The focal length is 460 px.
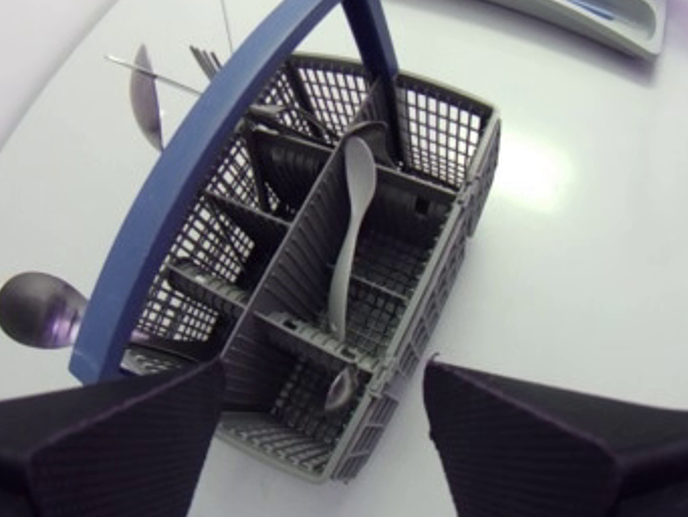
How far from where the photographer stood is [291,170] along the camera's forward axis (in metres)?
0.290

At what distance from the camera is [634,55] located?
1.191 feet

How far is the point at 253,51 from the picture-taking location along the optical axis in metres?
0.150

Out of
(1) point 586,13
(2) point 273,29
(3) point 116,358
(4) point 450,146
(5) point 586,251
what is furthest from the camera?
(1) point 586,13

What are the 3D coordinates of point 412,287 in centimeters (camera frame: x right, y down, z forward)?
(4.8, 2.0, 31.6)

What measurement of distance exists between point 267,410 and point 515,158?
0.900 feet

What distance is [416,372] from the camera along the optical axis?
313 millimetres

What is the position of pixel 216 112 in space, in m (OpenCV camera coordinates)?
(-0.042, -0.048, 0.142)

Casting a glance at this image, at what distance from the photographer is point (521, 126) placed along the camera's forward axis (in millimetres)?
362

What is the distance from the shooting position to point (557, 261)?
318 mm

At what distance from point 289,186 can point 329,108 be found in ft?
0.214

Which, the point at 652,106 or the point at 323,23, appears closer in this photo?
the point at 652,106

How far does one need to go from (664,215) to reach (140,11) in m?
0.681

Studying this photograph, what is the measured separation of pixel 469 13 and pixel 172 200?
0.415 m

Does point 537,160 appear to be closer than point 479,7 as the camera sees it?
Yes

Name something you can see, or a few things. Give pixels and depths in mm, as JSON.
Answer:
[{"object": "similar glare", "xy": [545, 170], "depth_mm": 344}]

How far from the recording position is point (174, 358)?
10.39 inches

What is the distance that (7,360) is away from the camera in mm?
383
